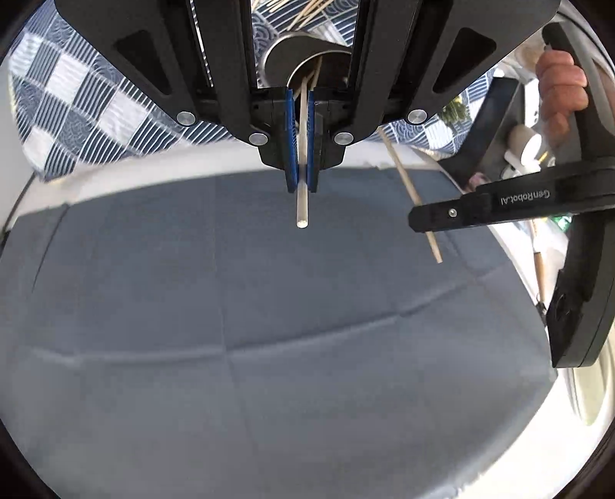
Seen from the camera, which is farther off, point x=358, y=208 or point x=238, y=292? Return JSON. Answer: {"estimate": "point x=358, y=208"}
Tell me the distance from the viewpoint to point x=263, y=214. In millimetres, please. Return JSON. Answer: {"estimate_mm": 339}
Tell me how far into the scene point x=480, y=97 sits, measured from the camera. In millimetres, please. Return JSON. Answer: {"estimate_mm": 365}
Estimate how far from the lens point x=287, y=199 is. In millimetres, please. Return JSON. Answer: {"estimate_mm": 368}
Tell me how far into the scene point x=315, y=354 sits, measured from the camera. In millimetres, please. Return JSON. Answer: {"estimate_mm": 227}
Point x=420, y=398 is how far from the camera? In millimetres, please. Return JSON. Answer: {"estimate_mm": 207}
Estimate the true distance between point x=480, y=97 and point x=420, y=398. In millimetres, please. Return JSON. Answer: {"estimate_mm": 609}
